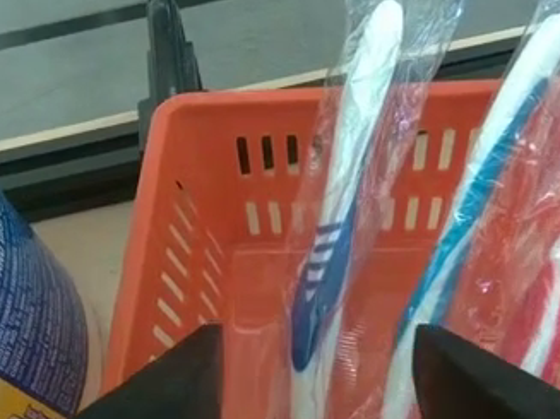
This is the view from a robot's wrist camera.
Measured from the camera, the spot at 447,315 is 0.116 m away.
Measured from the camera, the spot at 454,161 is 0.156 m away.
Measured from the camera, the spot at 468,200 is 0.123 m away.
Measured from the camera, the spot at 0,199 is 0.130 m away.
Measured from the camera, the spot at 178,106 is 0.146 m away.
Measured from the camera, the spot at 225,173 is 0.162 m away.
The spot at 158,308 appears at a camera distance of 0.129 m.
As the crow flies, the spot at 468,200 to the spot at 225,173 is 0.070 m.
